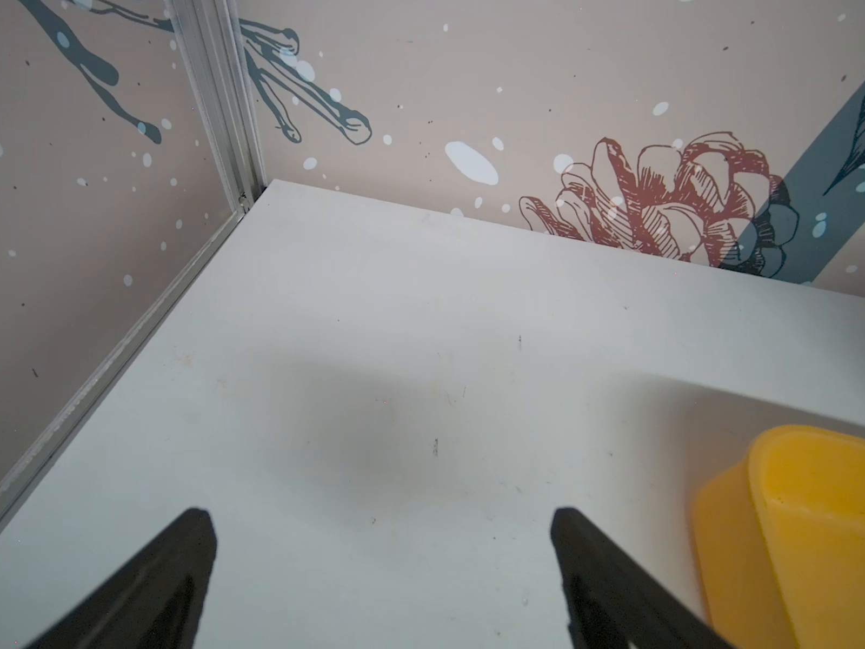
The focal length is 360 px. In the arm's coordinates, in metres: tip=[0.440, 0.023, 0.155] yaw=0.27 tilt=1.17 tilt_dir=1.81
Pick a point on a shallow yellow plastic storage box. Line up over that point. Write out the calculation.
Shallow yellow plastic storage box: pixel (804, 517)
Going straight down, the gripper lands at: (369, 587)
Gap right in the image ≈ 0.271 m
Gap up in the image ≈ 0.033 m
Image right, in the arm's axes = (cos(yaw), sin(yaw)) = (cos(0.27), sin(0.27)) = (0.964, 0.267)
Image up, in the arm's axes = (-sin(yaw), cos(yaw)) = (-0.267, 0.964)
Move = gap right · image right + gap up · image up = 0.271 · (0.964, 0.267) + 0.033 · (-0.267, 0.964) = (0.252, 0.104) m
New position = tip + move = (0.440, 0.023) + (0.252, 0.104) = (0.692, 0.127) m
Length of the move = √(0.252² + 0.104²) = 0.273 m
Already lined up (within 0.02 m)? 0.273 ≥ 0.02, so no
